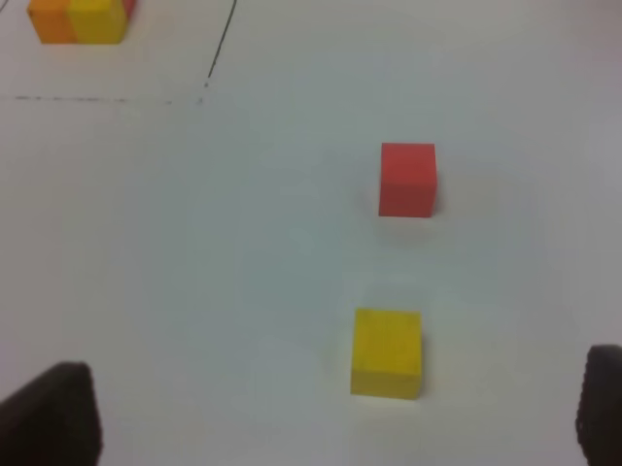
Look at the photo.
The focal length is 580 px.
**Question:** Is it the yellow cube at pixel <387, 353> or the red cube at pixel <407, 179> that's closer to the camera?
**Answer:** yellow cube

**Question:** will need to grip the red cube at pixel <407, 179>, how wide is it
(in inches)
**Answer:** 1.6

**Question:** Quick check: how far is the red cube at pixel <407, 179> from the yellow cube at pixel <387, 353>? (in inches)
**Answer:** 5.5

